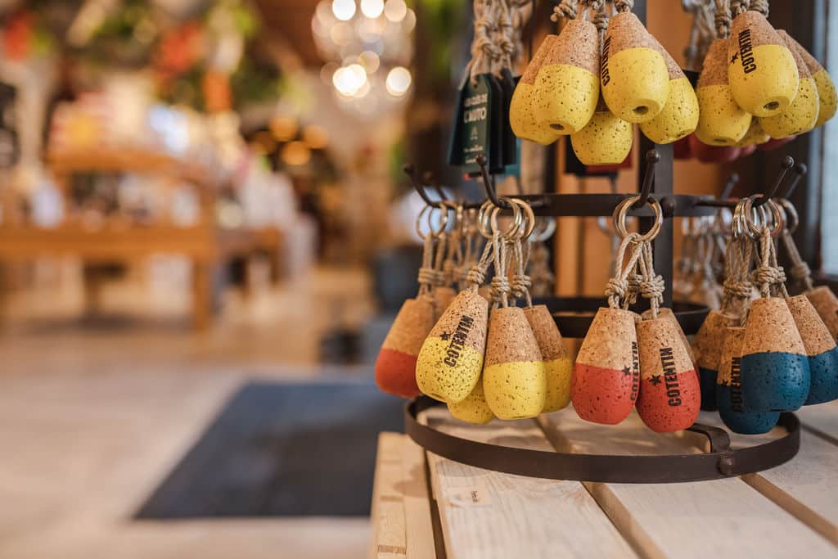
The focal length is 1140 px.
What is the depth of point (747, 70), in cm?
68.3
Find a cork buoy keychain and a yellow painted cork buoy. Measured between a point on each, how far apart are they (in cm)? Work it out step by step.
Cork buoy keychain: pixel (660, 345), depth ≈ 67.3 cm
Yellow painted cork buoy: pixel (569, 79), depth ≈ 66.7 cm
Difference in the image plane ≈ 16.4 cm
Depth difference = 67.3 - 66.7 = 0.6 cm
Straight-line distance = √(difference in the image plane² + depth difference²) = √(16.4² + 0.6²) = 16.4 cm
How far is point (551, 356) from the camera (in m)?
0.70
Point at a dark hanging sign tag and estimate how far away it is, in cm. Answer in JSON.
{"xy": [473, 124], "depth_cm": 78.0}
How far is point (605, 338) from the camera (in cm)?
66.5
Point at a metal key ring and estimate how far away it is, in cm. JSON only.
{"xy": [624, 213], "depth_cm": 68.4}
